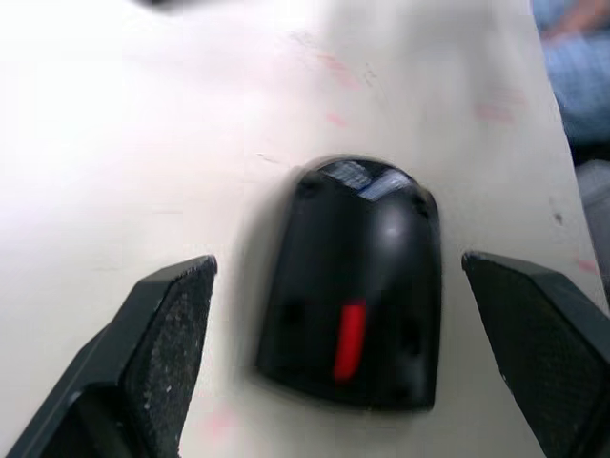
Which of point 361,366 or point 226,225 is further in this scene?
point 226,225

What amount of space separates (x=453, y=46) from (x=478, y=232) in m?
0.140

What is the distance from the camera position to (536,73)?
8.62 inches

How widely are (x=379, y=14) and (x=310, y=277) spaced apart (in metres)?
0.211

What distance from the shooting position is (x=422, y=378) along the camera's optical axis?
0.106 metres

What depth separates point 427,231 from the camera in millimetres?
131

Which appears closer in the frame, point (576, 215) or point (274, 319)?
point (274, 319)

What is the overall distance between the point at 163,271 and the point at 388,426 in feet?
0.259

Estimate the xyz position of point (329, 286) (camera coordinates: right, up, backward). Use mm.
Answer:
(7, -17, -109)

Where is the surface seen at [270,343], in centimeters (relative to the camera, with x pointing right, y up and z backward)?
(-1.0, -3.2, -10.4)

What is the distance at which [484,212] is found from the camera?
0.158m

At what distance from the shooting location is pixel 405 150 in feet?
0.578

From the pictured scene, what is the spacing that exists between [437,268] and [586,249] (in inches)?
2.88

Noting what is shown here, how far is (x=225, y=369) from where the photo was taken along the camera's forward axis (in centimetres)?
11.5

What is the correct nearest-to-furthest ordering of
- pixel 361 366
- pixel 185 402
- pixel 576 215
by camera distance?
pixel 185 402
pixel 361 366
pixel 576 215

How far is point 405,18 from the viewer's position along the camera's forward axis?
0.806ft

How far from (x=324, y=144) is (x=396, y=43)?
102 millimetres

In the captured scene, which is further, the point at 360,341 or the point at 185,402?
the point at 360,341

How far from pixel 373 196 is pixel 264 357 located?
6.4 cm

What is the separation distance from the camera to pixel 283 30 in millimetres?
229

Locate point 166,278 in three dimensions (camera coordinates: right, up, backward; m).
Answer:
(-0.028, -0.010, -0.075)

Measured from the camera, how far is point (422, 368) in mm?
107

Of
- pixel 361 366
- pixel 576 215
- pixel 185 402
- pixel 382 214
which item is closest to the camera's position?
pixel 185 402
